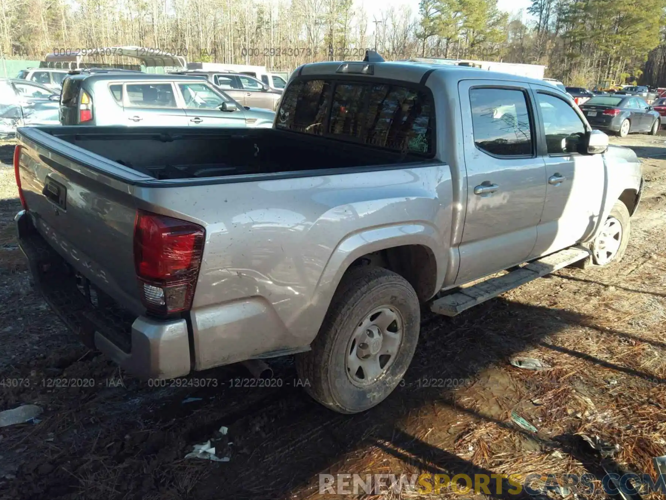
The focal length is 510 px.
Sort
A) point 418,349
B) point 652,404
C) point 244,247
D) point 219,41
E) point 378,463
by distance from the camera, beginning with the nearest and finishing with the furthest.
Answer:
1. point 244,247
2. point 378,463
3. point 652,404
4. point 418,349
5. point 219,41

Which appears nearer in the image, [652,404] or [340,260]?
[340,260]

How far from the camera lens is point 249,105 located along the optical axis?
17573 mm

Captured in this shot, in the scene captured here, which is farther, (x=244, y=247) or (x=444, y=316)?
(x=444, y=316)

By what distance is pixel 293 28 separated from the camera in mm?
41717

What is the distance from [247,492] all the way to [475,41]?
5899 cm

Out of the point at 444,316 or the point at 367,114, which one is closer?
the point at 367,114

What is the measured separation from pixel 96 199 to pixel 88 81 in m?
7.79

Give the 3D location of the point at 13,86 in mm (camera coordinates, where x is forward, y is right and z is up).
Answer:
(12216, -7690, 3941)

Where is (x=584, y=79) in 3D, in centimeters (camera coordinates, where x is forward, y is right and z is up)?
(5574, 2734, 1857)

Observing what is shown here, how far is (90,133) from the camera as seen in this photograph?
11.9 feet

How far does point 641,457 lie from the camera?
2.85 meters

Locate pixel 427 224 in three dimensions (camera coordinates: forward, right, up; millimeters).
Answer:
(3118, 575, 154)

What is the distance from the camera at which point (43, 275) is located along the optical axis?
317cm

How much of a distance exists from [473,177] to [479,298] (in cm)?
88

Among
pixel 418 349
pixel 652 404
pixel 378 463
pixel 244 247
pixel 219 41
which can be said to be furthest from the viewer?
pixel 219 41

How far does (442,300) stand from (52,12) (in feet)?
162

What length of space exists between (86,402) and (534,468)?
2.62 meters

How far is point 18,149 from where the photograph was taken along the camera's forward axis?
3402 millimetres

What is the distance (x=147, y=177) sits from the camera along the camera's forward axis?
2218 mm

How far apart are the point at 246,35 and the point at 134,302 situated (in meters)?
43.9

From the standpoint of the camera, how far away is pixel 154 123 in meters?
9.36

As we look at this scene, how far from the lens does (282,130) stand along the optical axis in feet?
14.6
